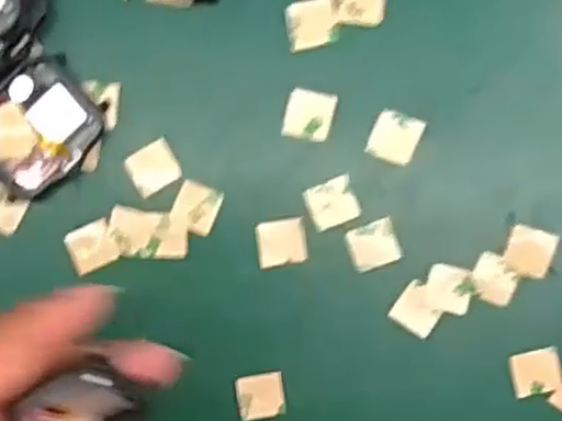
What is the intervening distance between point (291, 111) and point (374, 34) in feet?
0.12

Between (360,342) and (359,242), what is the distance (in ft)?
0.12

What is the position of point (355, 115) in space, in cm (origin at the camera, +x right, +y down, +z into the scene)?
(2.3, -3.2, 28.1)

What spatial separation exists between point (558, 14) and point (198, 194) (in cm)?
13.3

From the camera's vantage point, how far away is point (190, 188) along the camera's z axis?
272mm

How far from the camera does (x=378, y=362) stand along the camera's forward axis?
283mm

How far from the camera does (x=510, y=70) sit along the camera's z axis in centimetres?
29.0

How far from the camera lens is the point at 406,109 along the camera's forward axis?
0.28 meters

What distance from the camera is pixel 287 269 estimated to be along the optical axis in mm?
278

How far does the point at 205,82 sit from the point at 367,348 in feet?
0.36

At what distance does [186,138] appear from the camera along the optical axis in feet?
0.89

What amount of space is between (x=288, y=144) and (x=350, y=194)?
2.8 cm

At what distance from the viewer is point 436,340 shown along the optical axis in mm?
285

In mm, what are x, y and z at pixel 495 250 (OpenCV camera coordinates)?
(71, 15, 287)

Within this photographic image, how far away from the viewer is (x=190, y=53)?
0.27 m

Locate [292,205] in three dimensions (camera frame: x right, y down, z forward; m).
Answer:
(0.002, -0.001, 0.278)

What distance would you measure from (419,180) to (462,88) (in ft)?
0.11

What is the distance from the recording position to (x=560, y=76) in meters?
0.29
